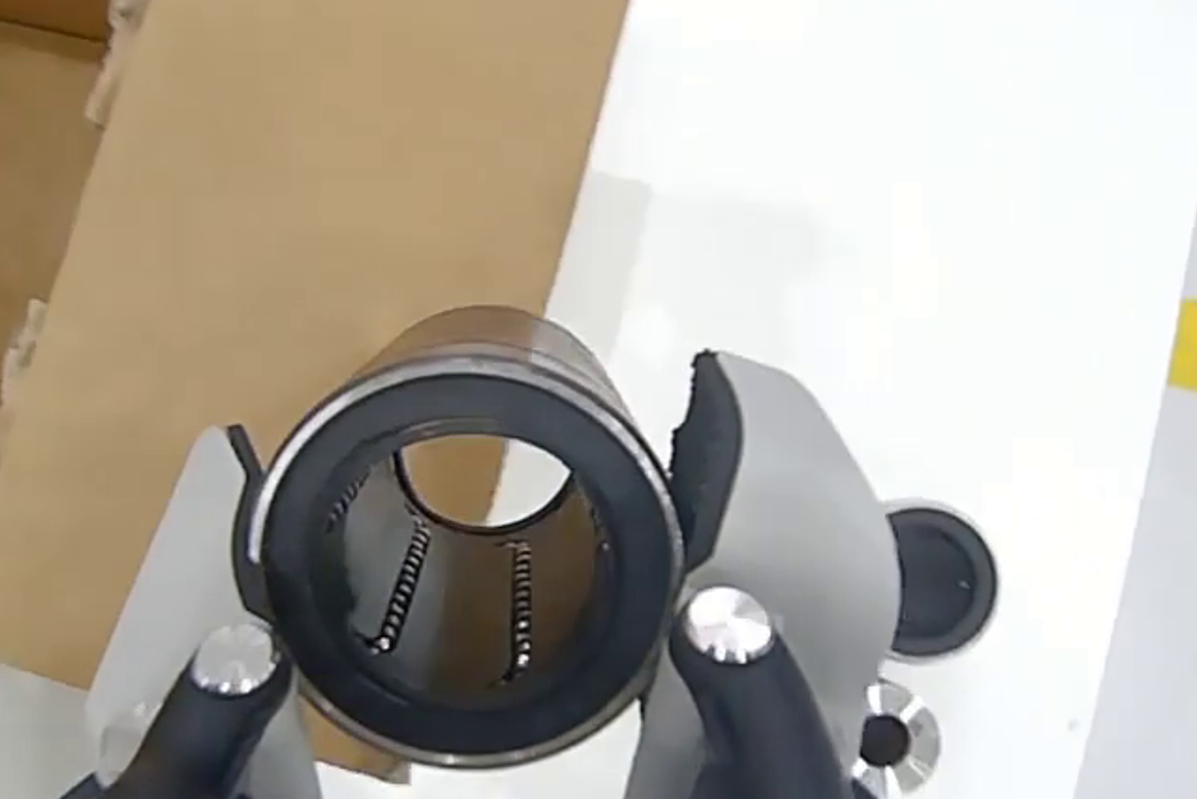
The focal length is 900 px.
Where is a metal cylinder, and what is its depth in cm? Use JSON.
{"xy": [451, 636], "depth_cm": 11.0}
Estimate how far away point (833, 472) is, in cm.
9.7
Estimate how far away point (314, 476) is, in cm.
10.1
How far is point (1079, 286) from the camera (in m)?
0.347
